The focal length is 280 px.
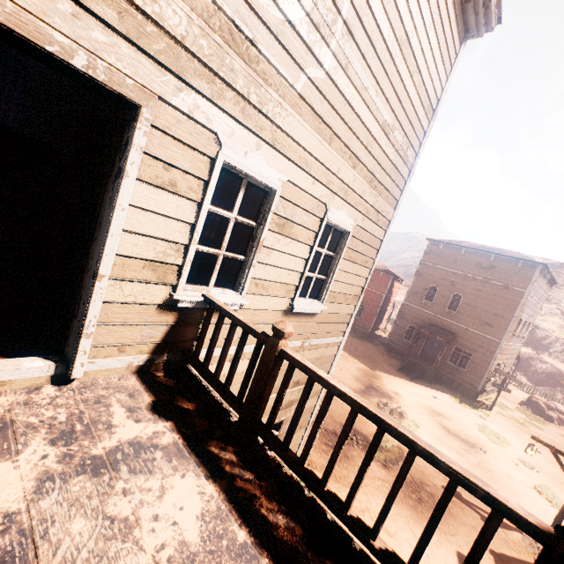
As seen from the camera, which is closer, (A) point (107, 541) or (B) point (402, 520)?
(A) point (107, 541)

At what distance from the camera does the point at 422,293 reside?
25.3 metres

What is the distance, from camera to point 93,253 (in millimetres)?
2273

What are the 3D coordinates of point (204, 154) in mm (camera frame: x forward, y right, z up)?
(2594, -709, 1171)

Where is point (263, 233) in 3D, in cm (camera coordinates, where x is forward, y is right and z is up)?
(341, -23, 59)

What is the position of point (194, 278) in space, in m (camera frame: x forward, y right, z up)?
(7.18, -2.23, 0.10)

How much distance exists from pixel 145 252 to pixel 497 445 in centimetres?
2096

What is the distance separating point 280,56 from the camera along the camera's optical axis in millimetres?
2799

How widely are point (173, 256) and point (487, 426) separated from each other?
2274cm

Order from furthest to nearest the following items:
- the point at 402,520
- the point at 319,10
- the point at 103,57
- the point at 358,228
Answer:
1. the point at 402,520
2. the point at 358,228
3. the point at 319,10
4. the point at 103,57

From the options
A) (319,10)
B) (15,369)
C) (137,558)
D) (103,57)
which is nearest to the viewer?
(137,558)

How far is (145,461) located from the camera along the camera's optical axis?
77.6 inches

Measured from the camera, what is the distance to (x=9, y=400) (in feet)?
6.75

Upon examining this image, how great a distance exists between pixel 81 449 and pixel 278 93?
3517 millimetres

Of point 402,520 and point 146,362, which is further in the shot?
point 402,520

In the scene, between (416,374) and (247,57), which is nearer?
(247,57)

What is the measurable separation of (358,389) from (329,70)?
1598 cm

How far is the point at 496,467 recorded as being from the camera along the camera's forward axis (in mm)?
13391

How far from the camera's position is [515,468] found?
45.7 feet

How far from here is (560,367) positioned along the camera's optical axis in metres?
31.5

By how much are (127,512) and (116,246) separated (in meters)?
1.77

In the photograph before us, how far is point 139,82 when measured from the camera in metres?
2.05

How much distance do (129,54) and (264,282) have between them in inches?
102
